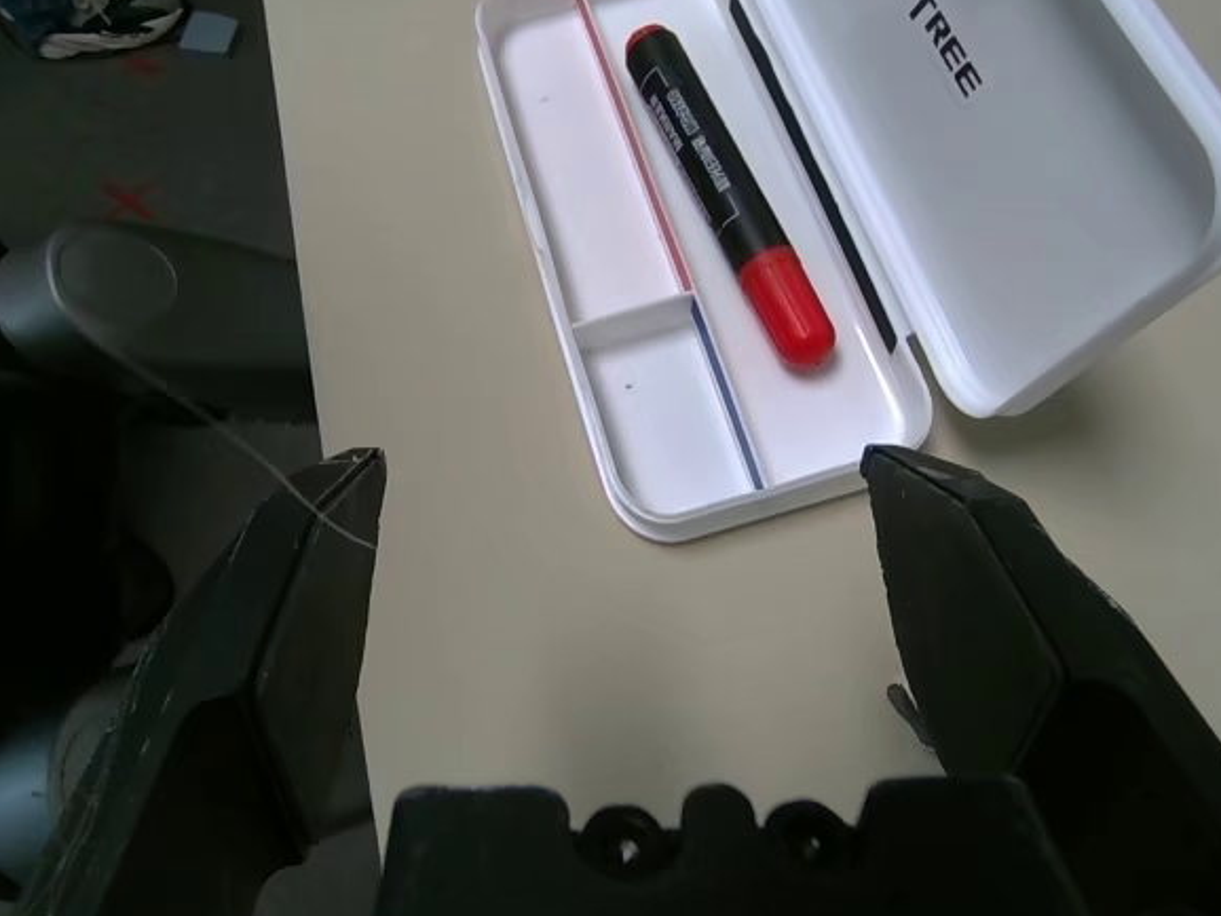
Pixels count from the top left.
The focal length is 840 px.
Operator: Camera-to-case at (998, 157) range? (Unit: cm)
Robot: ~18.9 centimeters.
Operator: If I drew a straight line from the tiny dark blue-grey block at (208, 34) to the marker at (729, 197), how long would it be? (Unit: cm)
Robot: ~130.8 centimeters.
Operator: Can the hand, opened 3.6 centimeters, get around the marker at (729, 197)?
Robot: Yep.
